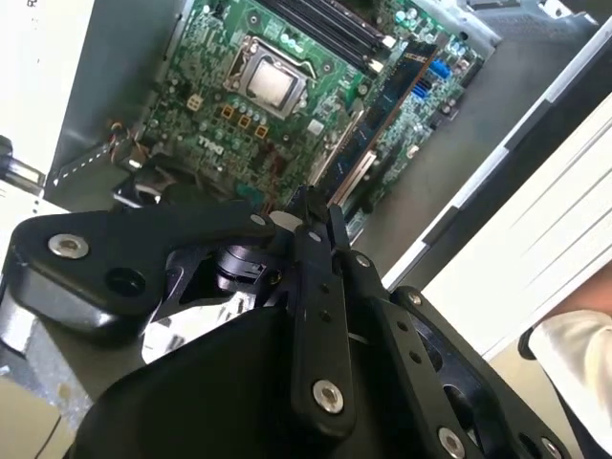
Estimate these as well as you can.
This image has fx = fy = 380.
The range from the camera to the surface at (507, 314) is 0.499 m.
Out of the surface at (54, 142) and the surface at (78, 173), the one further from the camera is the surface at (78, 173).
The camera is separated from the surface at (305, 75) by 0.346 m.
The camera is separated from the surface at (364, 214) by 0.412 m.
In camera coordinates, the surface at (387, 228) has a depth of 0.360 m.
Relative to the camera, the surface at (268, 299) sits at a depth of 0.109 m.
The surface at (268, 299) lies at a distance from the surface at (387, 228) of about 0.268 m.
